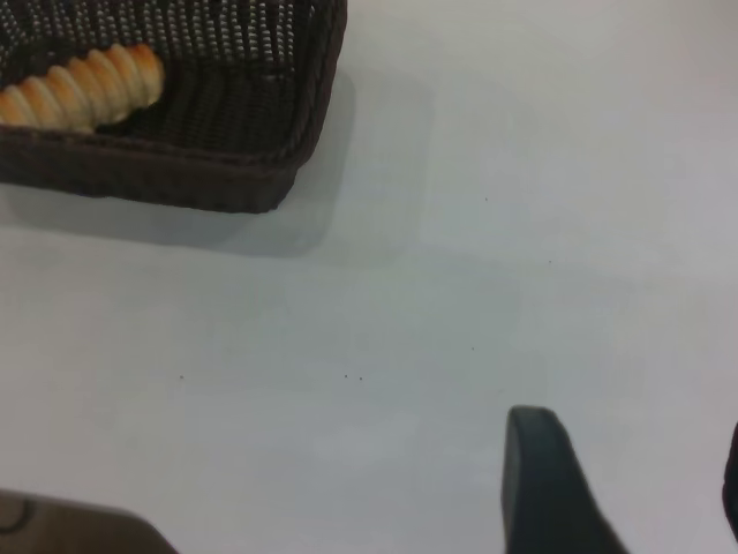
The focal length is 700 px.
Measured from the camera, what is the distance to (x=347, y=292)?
49.1cm

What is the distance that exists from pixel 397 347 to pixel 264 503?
0.427 feet

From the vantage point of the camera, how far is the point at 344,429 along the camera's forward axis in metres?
0.440

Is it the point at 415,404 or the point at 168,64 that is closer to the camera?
the point at 415,404

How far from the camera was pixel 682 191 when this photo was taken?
54.0 cm

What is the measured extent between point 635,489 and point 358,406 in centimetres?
17.4

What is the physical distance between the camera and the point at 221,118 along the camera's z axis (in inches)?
22.24

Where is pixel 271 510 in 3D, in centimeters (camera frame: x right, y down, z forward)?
(-5.4, 13.4, 41.4)

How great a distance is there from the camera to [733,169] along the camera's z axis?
0.552 metres

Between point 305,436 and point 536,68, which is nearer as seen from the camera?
point 305,436

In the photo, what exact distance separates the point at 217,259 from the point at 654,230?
320 millimetres

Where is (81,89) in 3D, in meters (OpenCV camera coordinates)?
(-0.195, -0.134, 0.490)

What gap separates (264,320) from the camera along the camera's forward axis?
0.479 meters

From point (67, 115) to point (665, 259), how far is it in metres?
0.432

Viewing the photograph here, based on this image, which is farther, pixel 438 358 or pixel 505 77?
pixel 505 77

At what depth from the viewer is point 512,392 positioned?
1.490 ft

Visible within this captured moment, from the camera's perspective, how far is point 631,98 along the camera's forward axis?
58.9 centimetres

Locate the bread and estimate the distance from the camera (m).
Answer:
[87,87], 0.493 m
